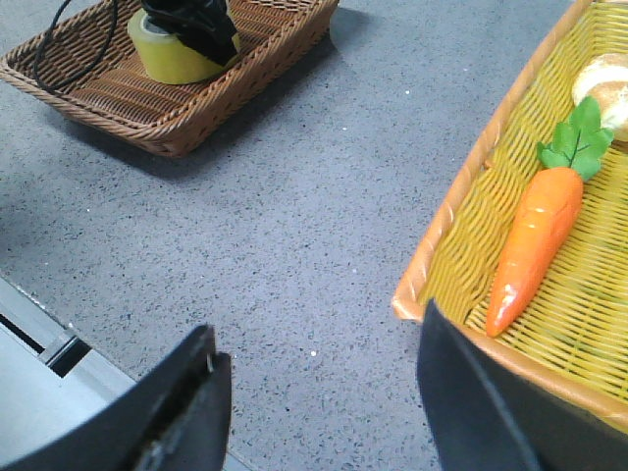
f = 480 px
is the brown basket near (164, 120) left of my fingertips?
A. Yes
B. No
A.
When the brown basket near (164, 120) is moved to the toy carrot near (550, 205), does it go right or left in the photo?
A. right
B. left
A.
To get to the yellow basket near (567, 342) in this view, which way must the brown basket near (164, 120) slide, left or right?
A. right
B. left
A.
